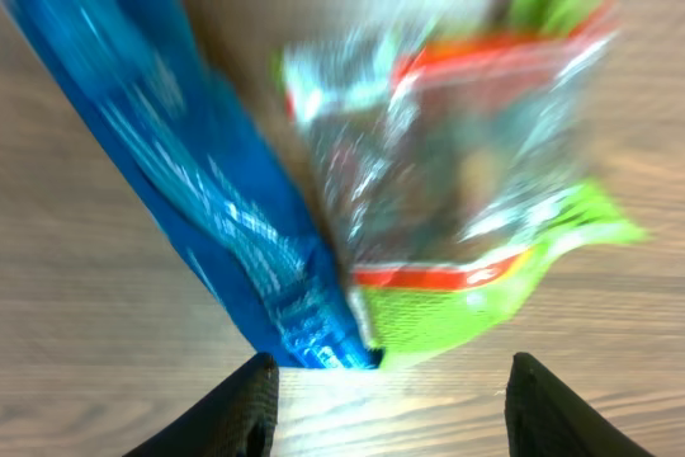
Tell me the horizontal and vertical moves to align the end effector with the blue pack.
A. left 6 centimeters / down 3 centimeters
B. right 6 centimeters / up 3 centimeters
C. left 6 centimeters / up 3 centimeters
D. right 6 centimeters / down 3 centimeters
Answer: C. left 6 centimeters / up 3 centimeters
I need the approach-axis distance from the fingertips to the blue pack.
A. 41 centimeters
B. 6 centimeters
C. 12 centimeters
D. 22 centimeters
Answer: B. 6 centimeters
